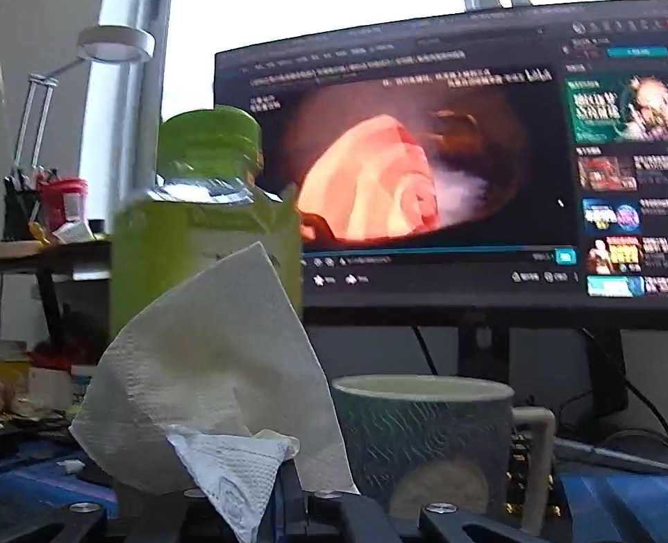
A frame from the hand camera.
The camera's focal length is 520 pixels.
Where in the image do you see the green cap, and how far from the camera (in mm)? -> (210, 140), 170 mm
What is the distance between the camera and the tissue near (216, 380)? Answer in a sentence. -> Relative to the camera, the tissue near (216, 380) sits at a depth of 113 mm.
